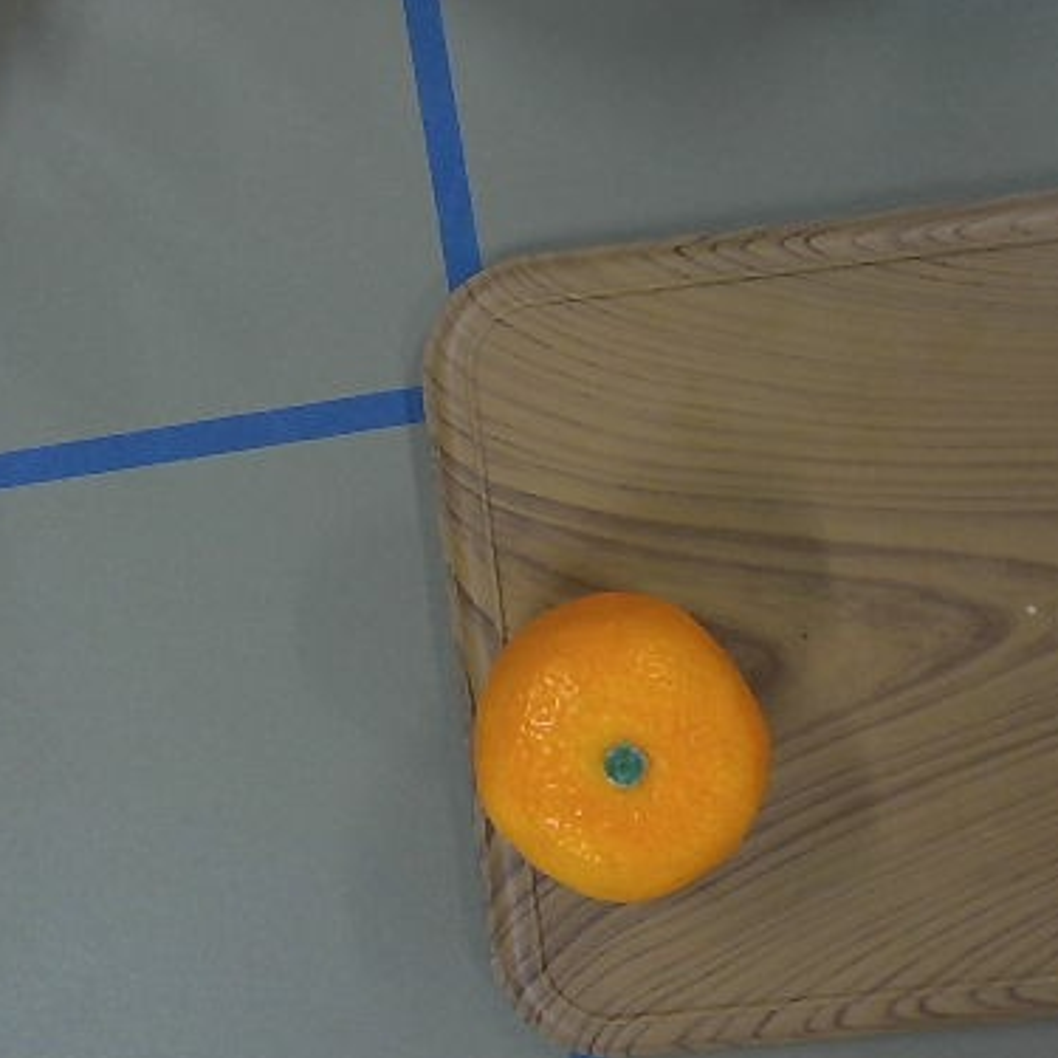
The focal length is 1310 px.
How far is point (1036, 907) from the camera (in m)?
0.341
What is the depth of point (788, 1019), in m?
0.342
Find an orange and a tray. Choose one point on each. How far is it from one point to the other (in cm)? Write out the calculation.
Orange: at (622, 732), depth ≈ 29.5 cm
Tray: at (1005, 478), depth ≈ 34.3 cm
Difference across the image ≈ 11.9 cm
Depth difference = 34.3 - 29.5 = 4.8 cm
Straight-line distance = sqrt(difference across the image^2 + depth difference^2) = sqrt(11.9^2 + 4.8^2) = 12.8 cm
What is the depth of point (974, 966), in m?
0.341
